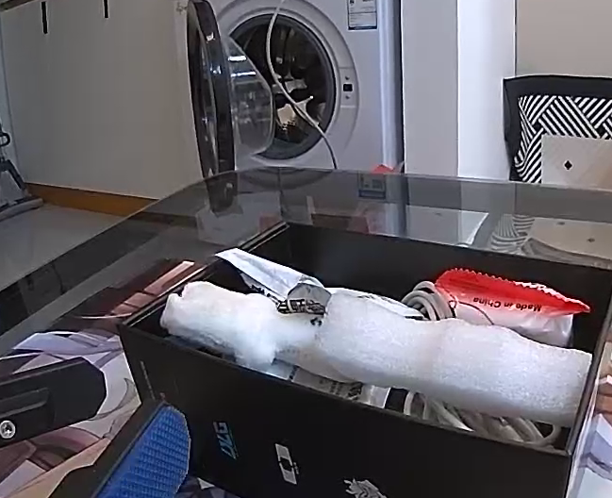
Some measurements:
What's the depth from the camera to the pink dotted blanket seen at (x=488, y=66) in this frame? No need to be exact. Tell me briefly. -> I can't see the pink dotted blanket here.
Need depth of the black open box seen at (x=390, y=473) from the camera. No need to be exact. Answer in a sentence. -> From the viewpoint of this photo, the black open box seen at (x=390, y=473) is 169 mm away.
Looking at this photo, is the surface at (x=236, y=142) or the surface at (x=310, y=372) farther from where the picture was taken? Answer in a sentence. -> In this photo, of the surface at (x=236, y=142) and the surface at (x=310, y=372), the more distant one is the surface at (x=236, y=142).
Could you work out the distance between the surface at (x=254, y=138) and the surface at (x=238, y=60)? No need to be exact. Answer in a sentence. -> In the real scene, the surface at (x=254, y=138) and the surface at (x=238, y=60) are separated by 163 mm, point to point.
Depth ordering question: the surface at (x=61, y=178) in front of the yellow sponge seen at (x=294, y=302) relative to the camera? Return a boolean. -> I'd need a view that shows the yellow sponge, and this one doesn't.
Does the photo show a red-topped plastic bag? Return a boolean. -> true
